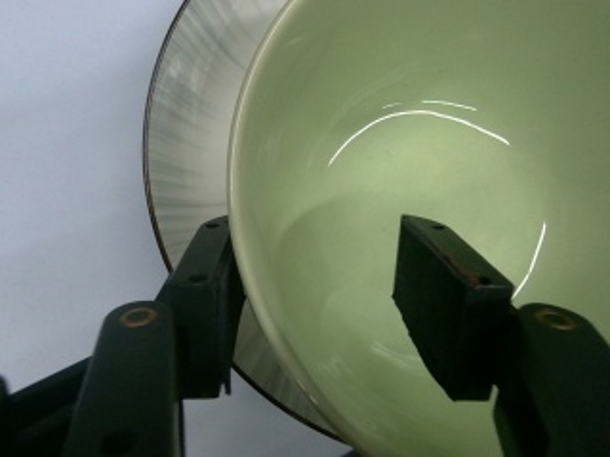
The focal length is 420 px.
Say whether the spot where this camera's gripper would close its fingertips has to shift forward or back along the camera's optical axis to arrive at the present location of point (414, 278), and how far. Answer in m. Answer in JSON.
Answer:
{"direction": "back", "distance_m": 0.023}

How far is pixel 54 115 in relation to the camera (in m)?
0.138

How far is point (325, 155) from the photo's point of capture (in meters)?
0.121

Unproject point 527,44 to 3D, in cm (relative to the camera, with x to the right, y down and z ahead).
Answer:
(7.0, -5.8, 13.4)

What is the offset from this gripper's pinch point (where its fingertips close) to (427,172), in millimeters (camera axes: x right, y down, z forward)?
(37, -26, 23)

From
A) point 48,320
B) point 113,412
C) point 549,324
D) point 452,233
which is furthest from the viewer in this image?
point 48,320

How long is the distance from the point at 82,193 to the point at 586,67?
168 millimetres

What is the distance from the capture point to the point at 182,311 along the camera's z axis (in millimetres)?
68

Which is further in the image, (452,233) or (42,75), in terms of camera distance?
(42,75)

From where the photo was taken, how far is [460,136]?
138mm

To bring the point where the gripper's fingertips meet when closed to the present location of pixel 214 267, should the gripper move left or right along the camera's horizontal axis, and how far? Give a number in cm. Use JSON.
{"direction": "left", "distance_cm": 1.9}

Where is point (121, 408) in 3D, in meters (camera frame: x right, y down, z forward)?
(-0.021, 0.021, 0.047)

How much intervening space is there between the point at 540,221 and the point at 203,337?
0.405ft

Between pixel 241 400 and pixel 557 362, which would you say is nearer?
pixel 557 362

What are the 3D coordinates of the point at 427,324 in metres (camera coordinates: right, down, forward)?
(0.025, 0.020, 0.085)

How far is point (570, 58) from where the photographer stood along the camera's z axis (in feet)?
0.438

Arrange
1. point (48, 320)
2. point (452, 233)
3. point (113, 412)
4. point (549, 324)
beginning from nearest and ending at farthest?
1. point (113, 412)
2. point (549, 324)
3. point (452, 233)
4. point (48, 320)

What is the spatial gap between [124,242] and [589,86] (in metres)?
0.159

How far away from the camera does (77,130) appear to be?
138 millimetres

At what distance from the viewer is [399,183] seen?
134 mm

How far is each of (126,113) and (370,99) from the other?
3.33 inches

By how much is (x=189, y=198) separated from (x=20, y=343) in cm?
7.3

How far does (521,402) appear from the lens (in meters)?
0.065

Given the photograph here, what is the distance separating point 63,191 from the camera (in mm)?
135

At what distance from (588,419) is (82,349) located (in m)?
0.134

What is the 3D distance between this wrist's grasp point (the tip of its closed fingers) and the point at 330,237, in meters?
0.013

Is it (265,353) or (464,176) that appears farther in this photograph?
(464,176)
